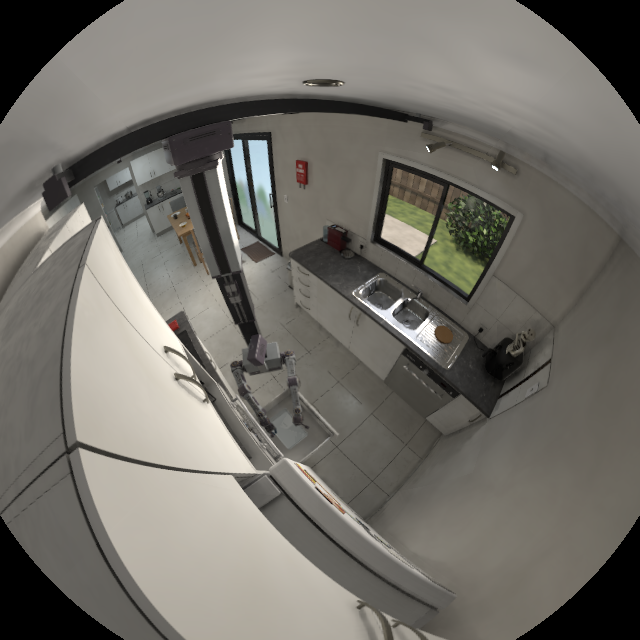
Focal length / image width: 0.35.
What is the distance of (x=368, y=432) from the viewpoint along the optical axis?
204.8cm

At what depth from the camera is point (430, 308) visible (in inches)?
73.93

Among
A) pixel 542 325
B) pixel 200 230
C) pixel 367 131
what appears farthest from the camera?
pixel 367 131

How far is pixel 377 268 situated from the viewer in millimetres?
2203

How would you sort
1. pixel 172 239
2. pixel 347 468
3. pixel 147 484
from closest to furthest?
1. pixel 147 484
2. pixel 347 468
3. pixel 172 239

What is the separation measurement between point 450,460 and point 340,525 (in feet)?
4.729

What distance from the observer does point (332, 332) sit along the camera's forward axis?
2.586m

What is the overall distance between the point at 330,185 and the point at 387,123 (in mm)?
950

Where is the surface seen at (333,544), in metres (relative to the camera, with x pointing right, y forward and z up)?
(0.032, 0.347, -0.534)

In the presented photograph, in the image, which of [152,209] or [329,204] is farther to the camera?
[152,209]

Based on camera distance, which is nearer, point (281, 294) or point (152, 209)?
point (281, 294)

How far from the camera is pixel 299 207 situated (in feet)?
8.727

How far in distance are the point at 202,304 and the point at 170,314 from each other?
57.2 centimetres

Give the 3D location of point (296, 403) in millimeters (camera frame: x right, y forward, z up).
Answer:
(-164, 1501, -584)

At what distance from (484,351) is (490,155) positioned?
5.044ft

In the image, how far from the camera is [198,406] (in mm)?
490

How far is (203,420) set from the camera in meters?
0.448

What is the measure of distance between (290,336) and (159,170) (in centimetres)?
526.1

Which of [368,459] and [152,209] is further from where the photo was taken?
[152,209]

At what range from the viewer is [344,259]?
228.2 centimetres

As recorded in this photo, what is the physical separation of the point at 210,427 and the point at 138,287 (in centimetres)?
46.8

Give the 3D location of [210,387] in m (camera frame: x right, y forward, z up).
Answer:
(-0.598, 1.098, -0.369)

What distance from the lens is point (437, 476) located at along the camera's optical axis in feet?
4.079
